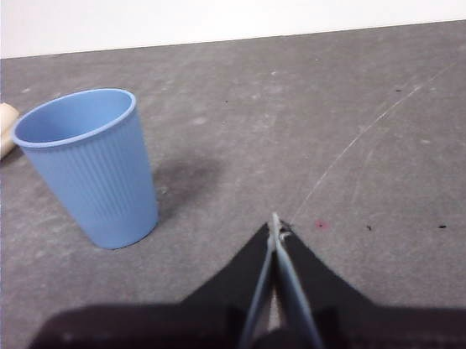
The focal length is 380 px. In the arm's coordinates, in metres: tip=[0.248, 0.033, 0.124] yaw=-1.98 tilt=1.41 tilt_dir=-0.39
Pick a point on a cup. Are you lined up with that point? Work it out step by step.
Cup: at (88, 164)
Where the gripper would land, going straight down: below the image
Error right in the image: about -0.124 m
Error up in the image: about 0.109 m
Image right, in the arm's axes = (cos(yaw), sin(yaw)) = (cos(-1.98), sin(-1.98)) = (-0.398, -0.917)
Image up, in the arm's axes = (-sin(yaw), cos(yaw)) = (0.917, -0.398)
Move = error right * image right + error up * image up = -0.124 * (-0.398, -0.917) + 0.109 * (0.917, -0.398) = (0.149, 0.070) m
New position = tip + move = (0.248, 0.033) + (0.149, 0.070) = (0.397, 0.103) m
Length of the move = sqrt(0.149^2 + 0.070^2) = 0.165 m
Lined up (within 0.02 m)? 0.165 >= 0.02, so no
